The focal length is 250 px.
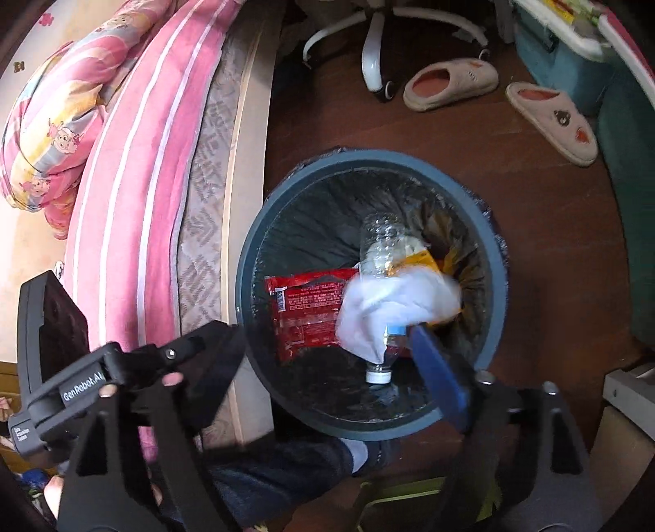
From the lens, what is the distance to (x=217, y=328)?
0.425 feet

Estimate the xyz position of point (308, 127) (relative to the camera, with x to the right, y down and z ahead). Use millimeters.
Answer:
(-56, -390, 648)

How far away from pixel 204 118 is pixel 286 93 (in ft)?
1.628

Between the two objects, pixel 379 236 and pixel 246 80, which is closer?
pixel 379 236

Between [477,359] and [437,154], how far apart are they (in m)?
0.452

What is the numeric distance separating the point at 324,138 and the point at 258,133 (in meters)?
0.217

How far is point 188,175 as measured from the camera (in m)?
0.325

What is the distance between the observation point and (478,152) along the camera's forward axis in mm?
422

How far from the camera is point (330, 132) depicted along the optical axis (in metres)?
0.606

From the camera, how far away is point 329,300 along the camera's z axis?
299 mm

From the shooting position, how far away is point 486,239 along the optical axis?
162 mm

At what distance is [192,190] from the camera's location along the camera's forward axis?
337 mm

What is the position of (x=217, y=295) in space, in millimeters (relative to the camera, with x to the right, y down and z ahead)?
(-168, 49, 358)

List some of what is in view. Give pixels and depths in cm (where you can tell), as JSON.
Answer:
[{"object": "dark wooden floor", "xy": [545, 213]}, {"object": "swivel chair", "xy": [375, 53], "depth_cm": 44.1}, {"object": "bed", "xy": [135, 197], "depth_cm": 25.5}, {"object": "clear plastic bottle", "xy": [379, 246]}]

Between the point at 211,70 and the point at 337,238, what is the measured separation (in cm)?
42.0

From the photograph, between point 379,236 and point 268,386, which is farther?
point 379,236

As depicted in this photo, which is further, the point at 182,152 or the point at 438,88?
the point at 438,88

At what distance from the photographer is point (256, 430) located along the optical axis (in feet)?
1.148
